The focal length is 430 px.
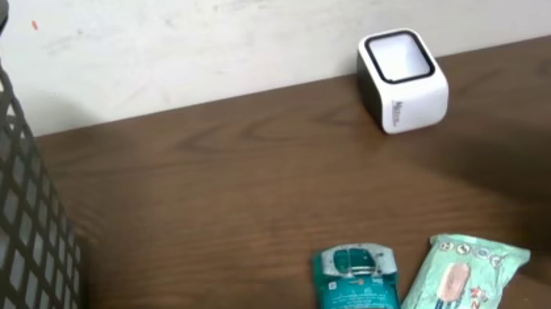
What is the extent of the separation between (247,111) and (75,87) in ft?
0.846

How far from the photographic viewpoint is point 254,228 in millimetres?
474

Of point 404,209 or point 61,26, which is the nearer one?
point 404,209

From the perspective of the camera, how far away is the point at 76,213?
0.513 metres

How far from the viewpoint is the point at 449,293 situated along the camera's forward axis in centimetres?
36.7

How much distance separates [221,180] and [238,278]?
148mm

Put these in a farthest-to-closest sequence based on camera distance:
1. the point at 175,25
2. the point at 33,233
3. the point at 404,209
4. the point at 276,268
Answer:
the point at 175,25 > the point at 404,209 > the point at 276,268 > the point at 33,233

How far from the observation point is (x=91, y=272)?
1.456 ft

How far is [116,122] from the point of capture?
65.6 centimetres

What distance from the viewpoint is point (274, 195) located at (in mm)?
510

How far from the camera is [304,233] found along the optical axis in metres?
0.463

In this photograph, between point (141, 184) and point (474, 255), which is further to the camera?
point (141, 184)

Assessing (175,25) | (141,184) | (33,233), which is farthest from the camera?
(175,25)

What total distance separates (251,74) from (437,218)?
1.136 ft

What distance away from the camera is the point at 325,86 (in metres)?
0.676

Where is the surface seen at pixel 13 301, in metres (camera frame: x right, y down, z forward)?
(-0.162, 0.091, 0.244)

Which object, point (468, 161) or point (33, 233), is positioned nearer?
point (33, 233)

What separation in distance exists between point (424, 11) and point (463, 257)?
408 millimetres

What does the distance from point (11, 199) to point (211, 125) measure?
36.5cm

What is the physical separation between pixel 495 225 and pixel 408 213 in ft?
0.277

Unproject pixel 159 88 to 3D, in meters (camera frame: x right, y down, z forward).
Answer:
(-0.177, -0.100, 0.646)

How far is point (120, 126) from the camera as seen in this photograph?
2.127 feet

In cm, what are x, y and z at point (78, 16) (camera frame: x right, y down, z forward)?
(-26.3, -18.4, 55.9)
